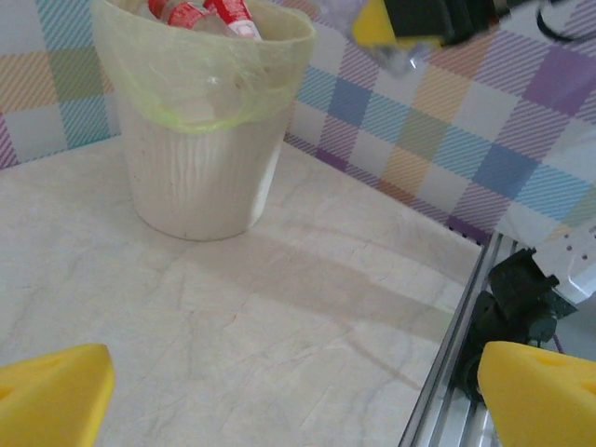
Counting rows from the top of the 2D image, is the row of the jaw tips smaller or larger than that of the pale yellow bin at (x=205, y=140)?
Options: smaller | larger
larger
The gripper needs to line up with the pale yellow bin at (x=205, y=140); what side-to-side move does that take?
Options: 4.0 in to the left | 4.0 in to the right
4.0 in to the left
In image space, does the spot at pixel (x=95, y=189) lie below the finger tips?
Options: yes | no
no
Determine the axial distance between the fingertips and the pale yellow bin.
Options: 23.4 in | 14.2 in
14.2 in
